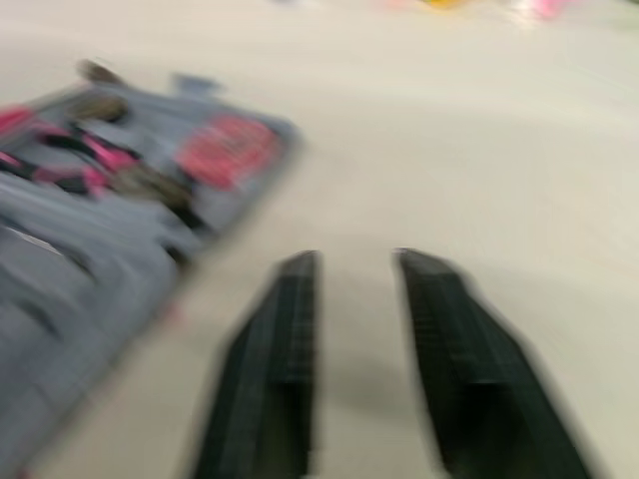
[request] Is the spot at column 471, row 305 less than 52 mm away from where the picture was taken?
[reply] no
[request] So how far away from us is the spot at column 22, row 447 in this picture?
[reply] From the look of it, the spot at column 22, row 447 is 130 mm from the camera.
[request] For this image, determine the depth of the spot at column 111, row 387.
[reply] Relative to the camera, the spot at column 111, row 387 sits at a depth of 155 mm.
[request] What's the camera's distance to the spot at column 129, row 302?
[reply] The z-distance from the camera to the spot at column 129, row 302 is 169 mm.
